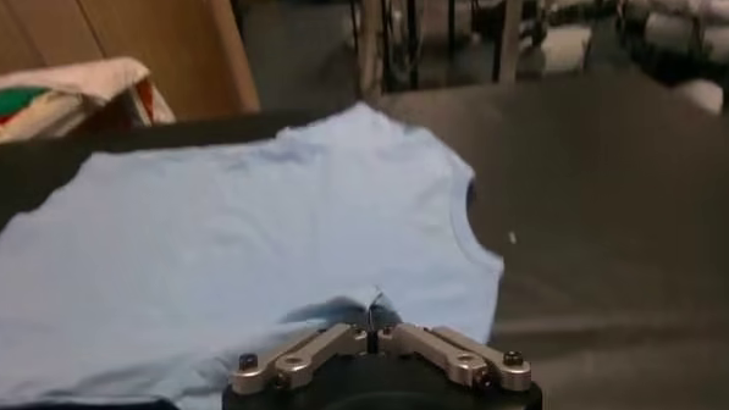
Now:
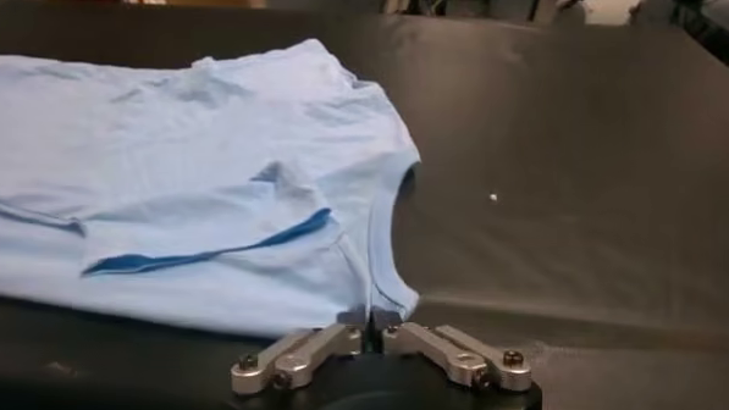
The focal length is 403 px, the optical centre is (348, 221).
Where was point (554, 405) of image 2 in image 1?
out of view
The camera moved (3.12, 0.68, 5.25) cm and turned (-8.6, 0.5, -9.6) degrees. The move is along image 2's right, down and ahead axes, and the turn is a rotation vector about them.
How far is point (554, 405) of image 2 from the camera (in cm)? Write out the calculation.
Same point in image 1: out of view, so can't triangulate
Depth by eye ~ 21.8 cm
